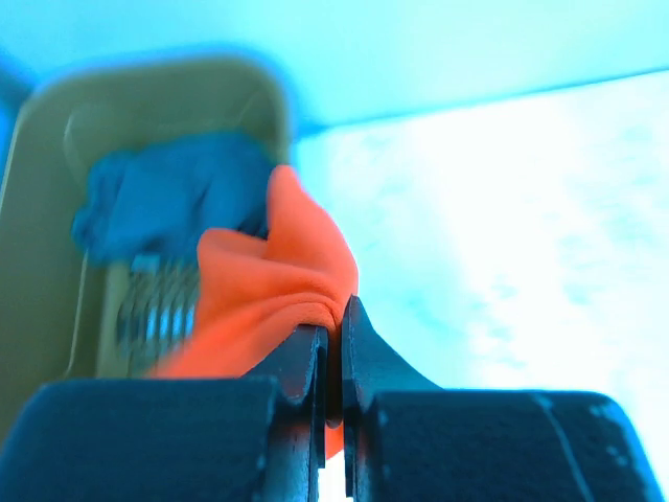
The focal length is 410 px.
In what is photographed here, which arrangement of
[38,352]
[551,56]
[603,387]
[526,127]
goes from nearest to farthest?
1. [38,352]
2. [603,387]
3. [551,56]
4. [526,127]

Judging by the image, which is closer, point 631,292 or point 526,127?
point 631,292

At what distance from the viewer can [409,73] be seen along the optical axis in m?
0.48

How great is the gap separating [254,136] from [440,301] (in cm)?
29.9

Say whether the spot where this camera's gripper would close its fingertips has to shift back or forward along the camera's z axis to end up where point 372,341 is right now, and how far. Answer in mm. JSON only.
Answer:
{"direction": "back", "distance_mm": 49}

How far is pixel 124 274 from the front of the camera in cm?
49.1

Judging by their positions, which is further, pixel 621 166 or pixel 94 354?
pixel 621 166

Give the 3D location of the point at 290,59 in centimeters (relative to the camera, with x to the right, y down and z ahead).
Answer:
(-5.4, -20.8, 43.8)

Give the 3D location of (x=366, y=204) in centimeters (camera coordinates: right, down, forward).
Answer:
(3.3, -6.2, 52.5)

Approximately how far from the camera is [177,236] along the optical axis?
420 mm

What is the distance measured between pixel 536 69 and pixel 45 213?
0.59 m

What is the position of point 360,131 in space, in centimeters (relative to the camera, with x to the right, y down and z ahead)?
(2.7, -16.5, 55.7)

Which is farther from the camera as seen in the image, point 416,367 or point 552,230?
point 552,230

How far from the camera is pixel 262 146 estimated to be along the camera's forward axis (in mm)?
492

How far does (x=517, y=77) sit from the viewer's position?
0.52 meters

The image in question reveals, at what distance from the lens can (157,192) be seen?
43.5 centimetres

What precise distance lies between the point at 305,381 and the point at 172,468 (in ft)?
0.15

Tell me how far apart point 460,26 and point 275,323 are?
1.401 ft

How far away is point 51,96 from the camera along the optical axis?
0.41m

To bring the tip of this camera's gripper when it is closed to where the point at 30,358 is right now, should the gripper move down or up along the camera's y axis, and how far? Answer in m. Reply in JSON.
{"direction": "down", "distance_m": 0.080}

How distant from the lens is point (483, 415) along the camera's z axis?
3.2 centimetres

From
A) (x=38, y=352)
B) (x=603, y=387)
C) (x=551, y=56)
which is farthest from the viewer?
(x=551, y=56)

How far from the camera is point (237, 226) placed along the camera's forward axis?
1.422 feet

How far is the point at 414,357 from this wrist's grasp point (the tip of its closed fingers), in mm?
343

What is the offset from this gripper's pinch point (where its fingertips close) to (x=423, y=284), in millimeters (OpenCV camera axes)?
(101, 20, 340)

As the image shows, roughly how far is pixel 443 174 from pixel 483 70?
0.13 meters

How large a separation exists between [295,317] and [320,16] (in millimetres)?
367
